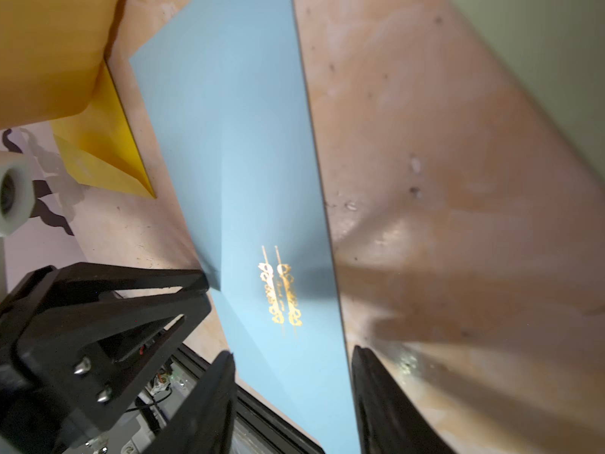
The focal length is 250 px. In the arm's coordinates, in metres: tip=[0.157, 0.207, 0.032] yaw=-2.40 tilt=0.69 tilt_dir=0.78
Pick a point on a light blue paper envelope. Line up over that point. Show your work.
Light blue paper envelope: pixel (218, 70)
Going straight down, the gripper lands at: (331, 320)
Offset right in the picture ≈ -0.057 m
Offset up in the picture ≈ 0.090 m
Picture right, in the arm's axes = (cos(yaw), sin(yaw)) = (cos(-2.40), sin(-2.40)) = (-0.737, -0.675)
Picture up, in the arm's axes = (-sin(yaw), cos(yaw)) = (0.675, -0.737)
Move = offset right × picture right + offset up × picture up = -0.057 × (-0.737, -0.675) + 0.090 × (0.675, -0.737) = (0.103, -0.028) m
New position = tip + move = (0.157, 0.207) + (0.103, -0.028) = (0.260, 0.179) m
Length of the move = √(0.103² + (-0.028)²) = 0.107 m
Lined up already (within 0.02 m)? 0.107 ≥ 0.02, so no
